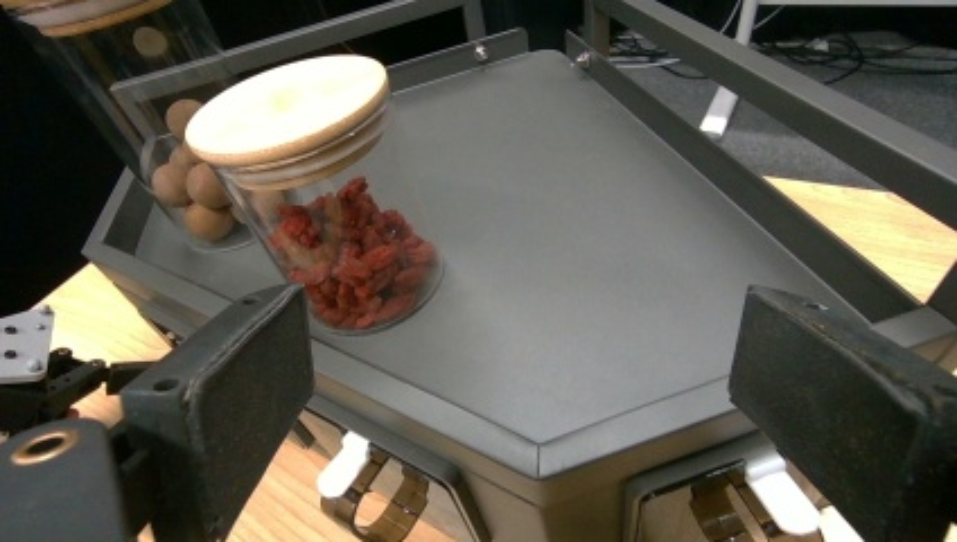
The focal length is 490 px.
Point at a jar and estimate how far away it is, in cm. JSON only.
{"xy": [287, 132], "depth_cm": 14.1}
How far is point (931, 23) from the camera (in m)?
1.553
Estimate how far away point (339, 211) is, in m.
0.159
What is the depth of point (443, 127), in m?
0.304
